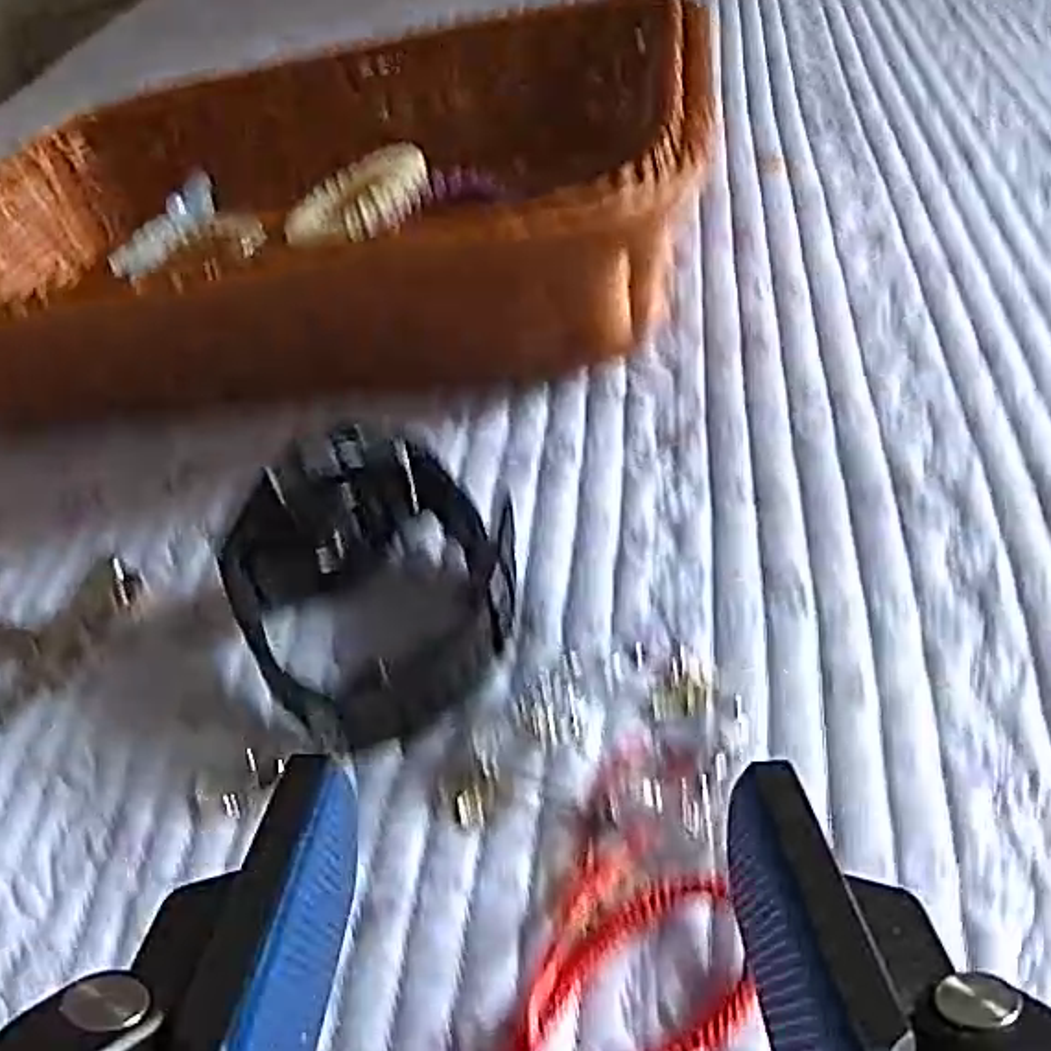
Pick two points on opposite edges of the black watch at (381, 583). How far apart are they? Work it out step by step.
Actual size ≈ 6.7 cm
Edge pixels: (312, 439), (444, 713)
Size in the image = sqrt((444 - 312)^2 + (713 - 439)^2) = 304 px
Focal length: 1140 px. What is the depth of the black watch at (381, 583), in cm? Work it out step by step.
Distance = focal length * actual size / size in the image = 1140 * 6.7 / 304 = 25.1 cm
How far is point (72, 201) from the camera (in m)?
0.444
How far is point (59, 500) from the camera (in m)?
0.333
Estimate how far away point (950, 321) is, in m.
0.309
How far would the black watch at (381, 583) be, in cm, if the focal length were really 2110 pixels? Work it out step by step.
Distance = focal length * actual size / size in the image = 2110 * 6.7 / 304 = 46.5 cm
